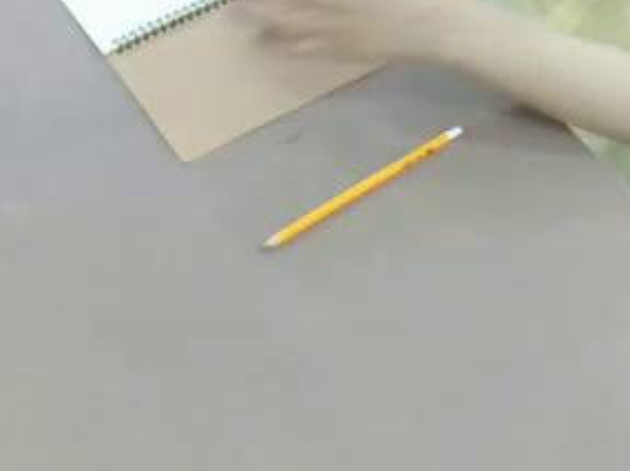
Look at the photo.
So how far away from us is the spot at pixel column 533, row 370 in this picture? Tell me briefly.
About 498 mm.
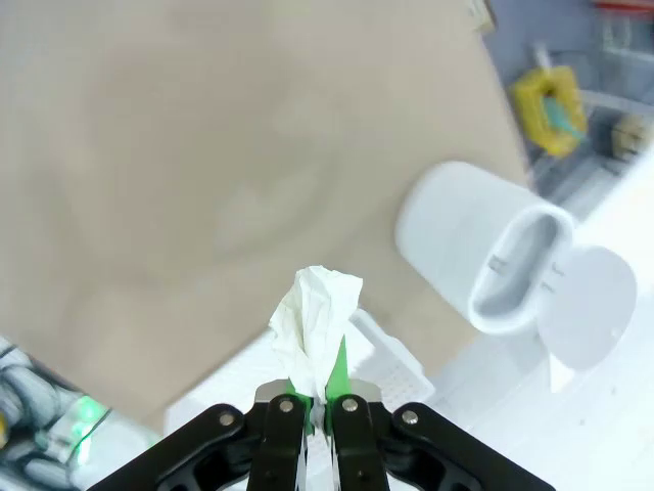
So how far away from us is the spot at pixel column 345, row 242 in this picture? Tell me briefly.
About 386 mm.
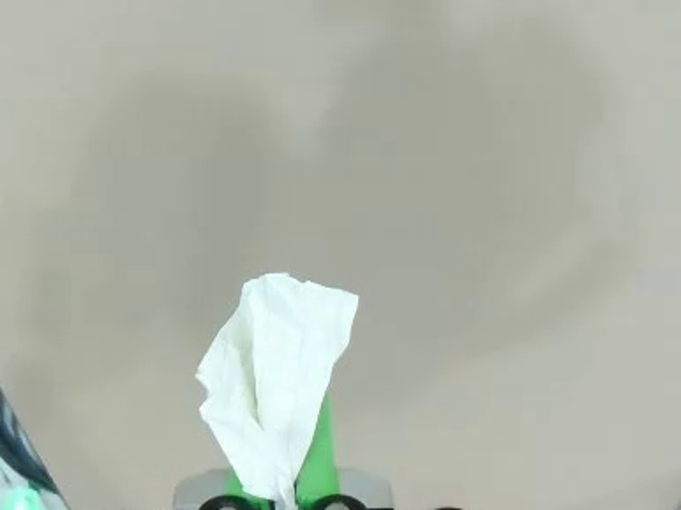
So how far away from us is the spot at pixel column 651, row 214 in this picture? Tell me briefly.
About 304 mm.
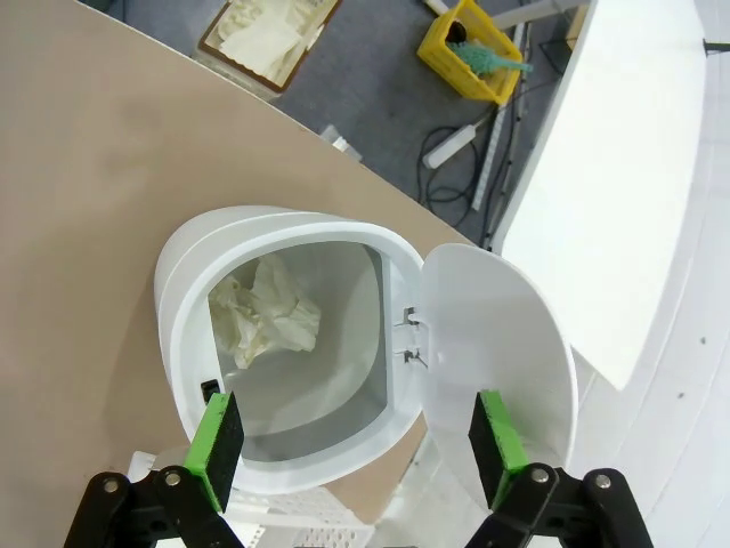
So how far away from us is the spot at pixel column 384, row 137 in this picture? Tell me briefly.
About 1302 mm.
